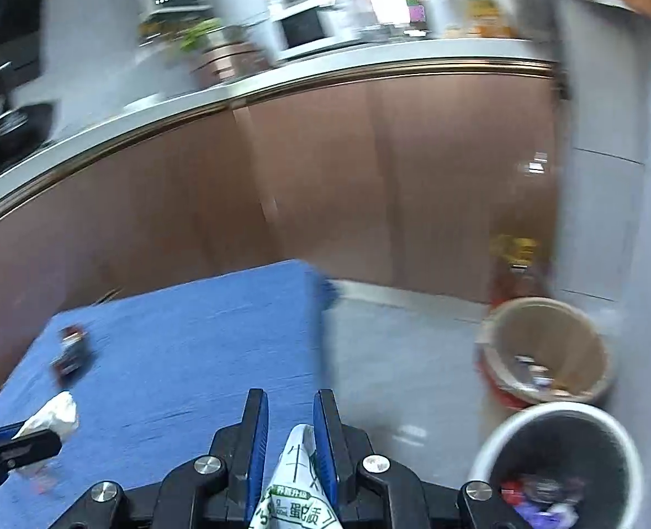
(1) Tell me if the point at (450,327) is beyond 80 inches from the camera. Yes or no?
Solution: no
(2) Estimate depth: the point at (297,153).
Solution: about 38.2 inches
(3) how far the point at (474,196) from the point at (508,246)
Solution: about 5.9 inches
(4) For this image, determine the depth of the point at (361,381).
Solution: about 34.0 inches
(5) In this picture, how far from the camera is the point at (148,276)?
Solution: about 30.7 inches
